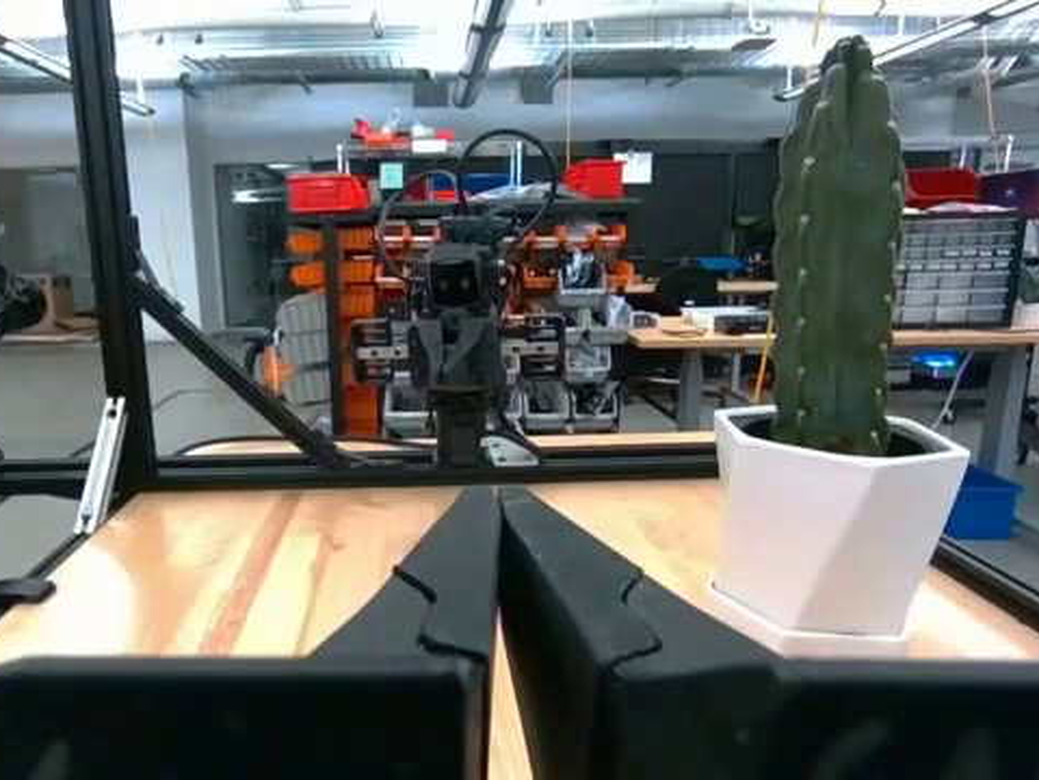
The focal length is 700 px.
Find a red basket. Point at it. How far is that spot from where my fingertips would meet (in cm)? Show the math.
Where the fingertips would meet: pixel (491, 512), depth ≈ 10.9 cm
Red basket: pixel (321, 191), depth ≈ 238.6 cm
Ahead = object depth - fingertip depth = 238.6 - 10.9 = 227.7 cm
Right of the fingertips ≈ -35.7 cm
Down from the fingertips ≈ -70.4 cm
Distance = √(ahead² + right² + down²) = √(227.7² + (-35.7)² + (-70.4)²) = 241.0 cm
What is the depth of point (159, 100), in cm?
474.0
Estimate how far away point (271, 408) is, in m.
0.747
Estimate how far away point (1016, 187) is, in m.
3.399
